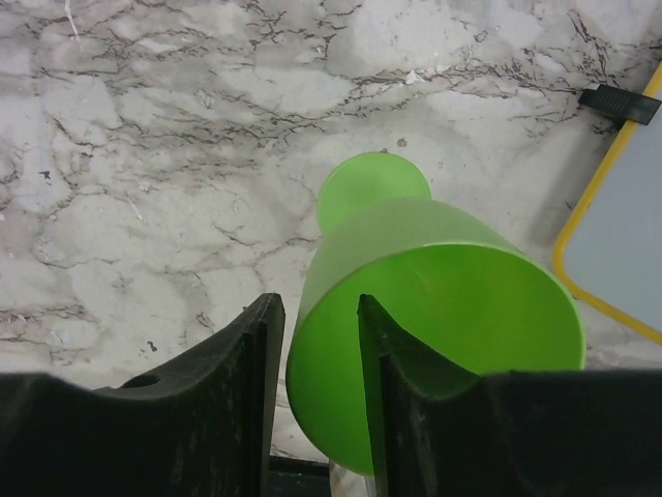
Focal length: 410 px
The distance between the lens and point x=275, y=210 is 265 mm.
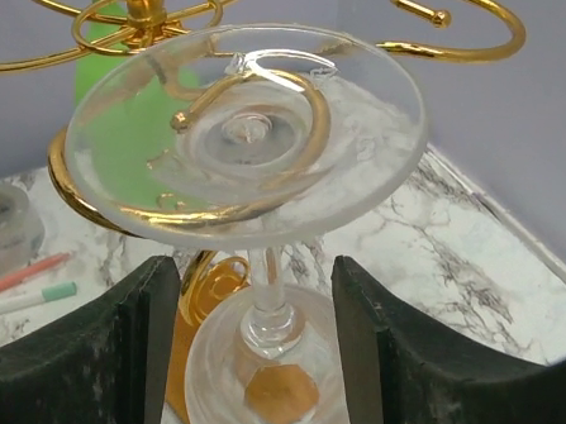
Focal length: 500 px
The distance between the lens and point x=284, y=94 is 108 mm.
